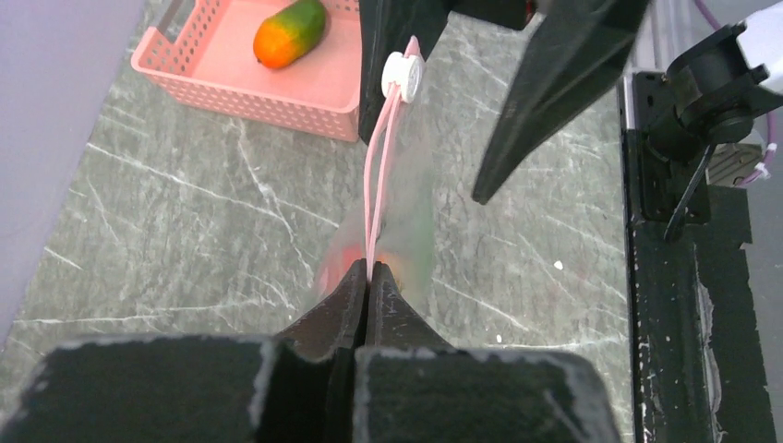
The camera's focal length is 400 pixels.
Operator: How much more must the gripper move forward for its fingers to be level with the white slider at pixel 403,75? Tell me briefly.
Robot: The approach-axis offset between the TCP and the white slider at pixel 403,75 is 2.3in.
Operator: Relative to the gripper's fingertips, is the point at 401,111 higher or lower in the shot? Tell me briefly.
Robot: In the shot, the point at 401,111 appears higher than the gripper's fingertips.
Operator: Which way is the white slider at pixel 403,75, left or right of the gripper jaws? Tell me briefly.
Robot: Horizontally, the white slider at pixel 403,75 is offset from the gripper to the right.
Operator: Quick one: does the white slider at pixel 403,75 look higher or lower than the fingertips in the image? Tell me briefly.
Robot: The white slider at pixel 403,75 is higher in the image.
